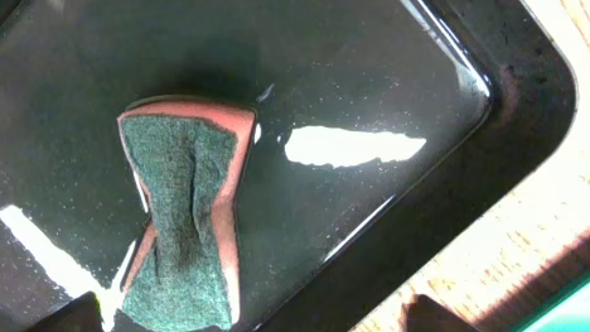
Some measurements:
Depth reading at the green-and-orange sponge at pixel (182, 220)?
[A] 4.5 centimetres
[B] 8.0 centimetres
[C] 14.4 centimetres
[C]
Length of the straight line joining the point at (119, 150) and the green-and-orange sponge at pixel (182, 220)?
[A] 5.1 centimetres
[B] 2.6 centimetres
[A]
what's the gap in depth from the point at (480, 0) to the point at (283, 226)
[A] 2.4 centimetres
[B] 3.6 centimetres
[B]
The point at (402, 284) is how far from the point at (482, 100)?
[A] 8.9 centimetres
[B] 12.6 centimetres
[A]
Distance, the point at (402, 112) to the point at (283, 226)?
[A] 3.7 centimetres
[B] 7.4 centimetres
[B]
